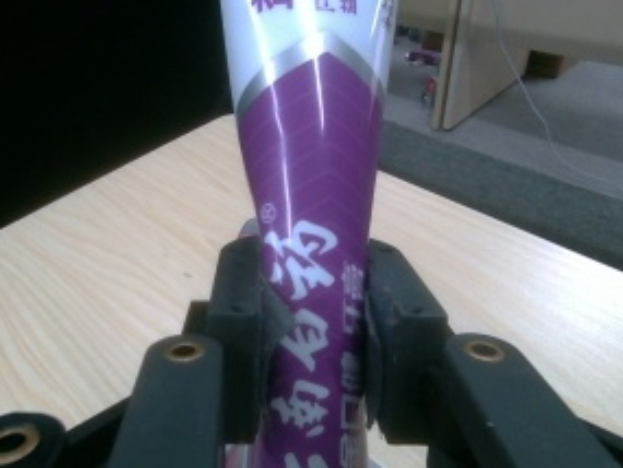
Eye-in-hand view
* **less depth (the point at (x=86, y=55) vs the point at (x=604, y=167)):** The point at (x=86, y=55).
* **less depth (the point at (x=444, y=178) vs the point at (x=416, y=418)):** The point at (x=416, y=418).
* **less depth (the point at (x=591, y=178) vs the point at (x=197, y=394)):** The point at (x=197, y=394).
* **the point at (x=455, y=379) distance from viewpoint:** 0.068 meters.
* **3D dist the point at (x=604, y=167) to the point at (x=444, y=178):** 0.485 meters.
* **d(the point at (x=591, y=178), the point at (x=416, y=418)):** 1.700 meters.
